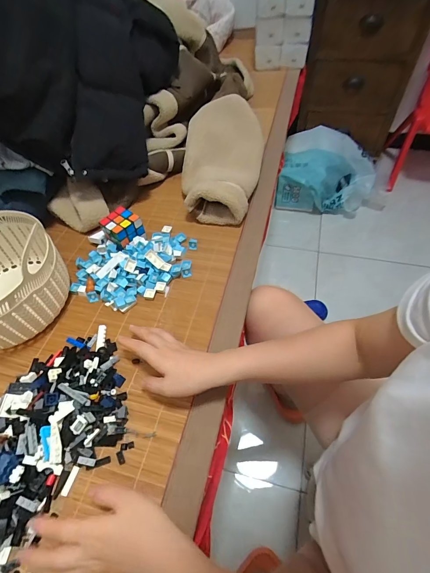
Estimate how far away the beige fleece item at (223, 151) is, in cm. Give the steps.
Opposite edges: (232, 94), (214, 225)
Actual size ≈ 31.3 cm
Apparent size = √((232 - 214)² + (225 - 94)²) = 132 px
Focal length ≈ 300 px
Depth = focal length · actual size / apparent size = 300 · 31.3 / 132 = 71.1 cm
